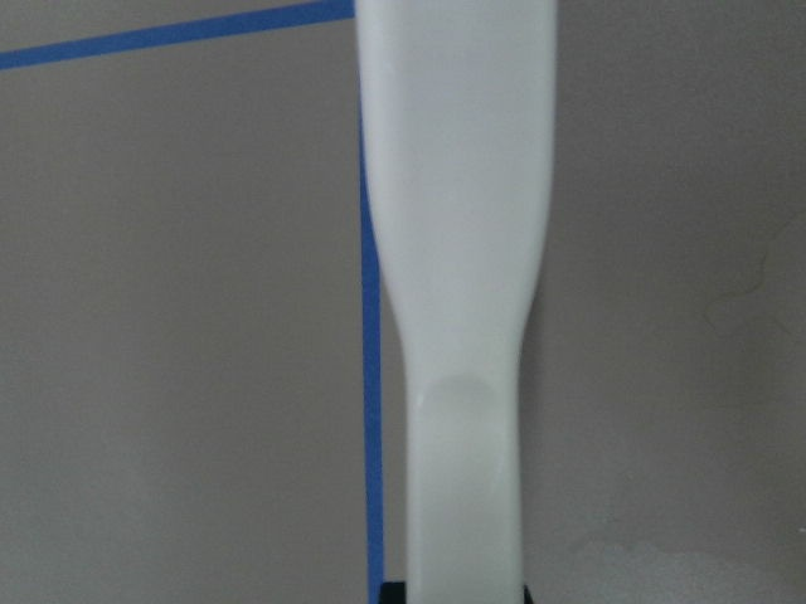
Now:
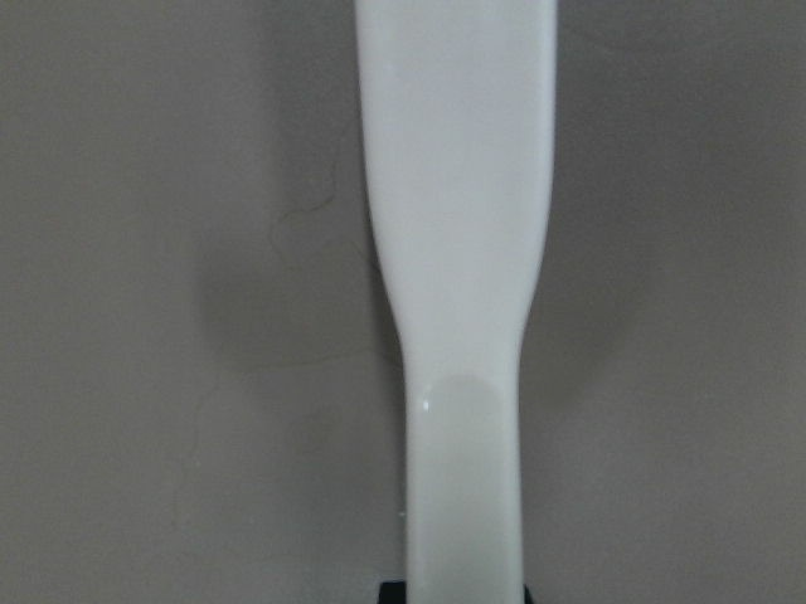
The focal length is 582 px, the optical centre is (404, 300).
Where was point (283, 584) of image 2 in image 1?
[661, 564]
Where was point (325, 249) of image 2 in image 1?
[720, 310]
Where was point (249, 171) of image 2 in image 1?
[664, 253]
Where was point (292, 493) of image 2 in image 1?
[676, 494]
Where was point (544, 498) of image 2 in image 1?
out of view
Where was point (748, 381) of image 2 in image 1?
out of view
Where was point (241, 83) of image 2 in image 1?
[664, 192]
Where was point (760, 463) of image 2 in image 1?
out of view
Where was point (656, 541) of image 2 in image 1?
out of view
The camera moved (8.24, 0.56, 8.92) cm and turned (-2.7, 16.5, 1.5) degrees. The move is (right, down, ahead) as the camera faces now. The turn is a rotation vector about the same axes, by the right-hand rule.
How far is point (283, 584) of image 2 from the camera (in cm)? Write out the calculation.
Match in image 1: (661, 564)
Lens distortion: small
Corrected for the turn = (661, 564) rotated by (2.7, -16.5, -1.5) degrees = (482, 508)
Parallax in x = 482 - 283 = 199 px
Pixels from centre = 482 - 404 = 78 px
Depth = (focal length * move right - pixels from centre * move ahead) / parallax = (582 * 8.24 - 78 * 8.92) / 199 = (4795.68 - 695.76) / 199 = 4099.92 / 199 = 20.6 cm
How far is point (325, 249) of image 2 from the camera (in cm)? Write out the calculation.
Match in image 1: (720, 310)
Lens distortion: small
Corrected for the turn = (720, 310) rotated by (2.7, -16.5, -1.5) degrees = (528, 277)
Parallax in x = 528 - 325 = 203 px
Pixels from centre = 528 - 404 = 124 px
Depth = (focal length * move right - pixels from centre * move ahead) / parallax = (582 * 8.24 - 124 * 8.92) / 203 = (4795.68 - 1106.08) / 203 = 3689.6 / 203 = 18.2 cm
